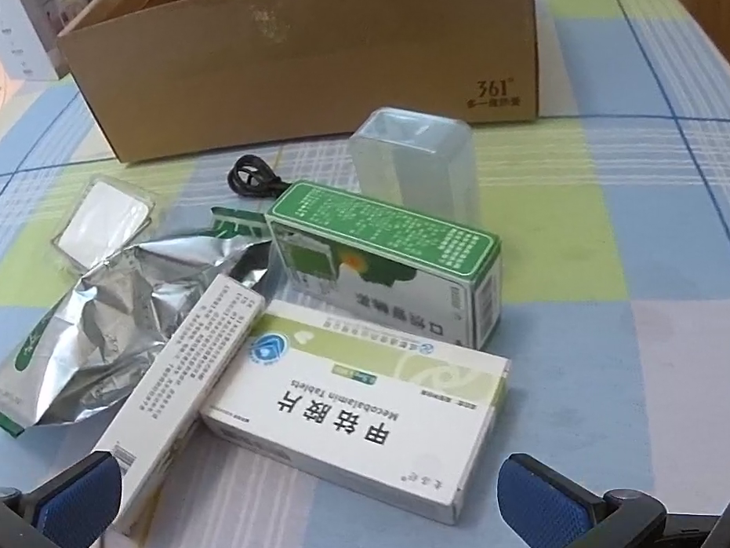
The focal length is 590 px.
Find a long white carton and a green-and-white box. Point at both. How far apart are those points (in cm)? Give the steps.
Long white carton: at (155, 420), depth ≈ 24.5 cm
Green-and-white box: at (412, 272), depth ≈ 25.2 cm
Difference across the image ≈ 12.9 cm
Depth difference = 25.2 − 24.5 = 0.7 cm
Straight-line distance = √(difference across the image² + depth difference²) = √(12.9² + 0.7²) = 12.9 cm
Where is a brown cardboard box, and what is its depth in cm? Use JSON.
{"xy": [295, 23], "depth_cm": 34.7}
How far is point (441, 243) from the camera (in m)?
0.250
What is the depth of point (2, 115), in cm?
63.4
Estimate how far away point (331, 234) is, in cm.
27.3
